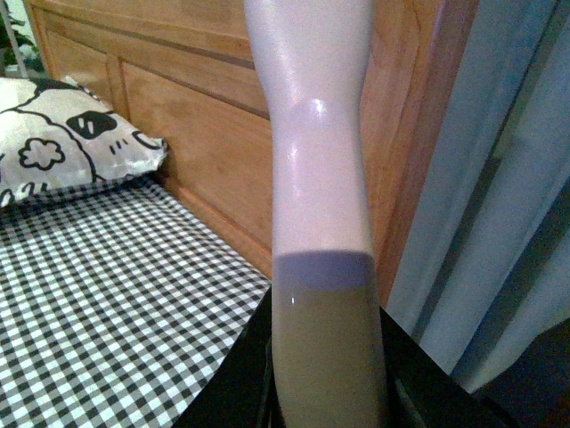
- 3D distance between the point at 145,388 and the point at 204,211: 32.9 centimetres
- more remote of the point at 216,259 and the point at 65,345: The point at 216,259
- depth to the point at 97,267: 57.2 centimetres
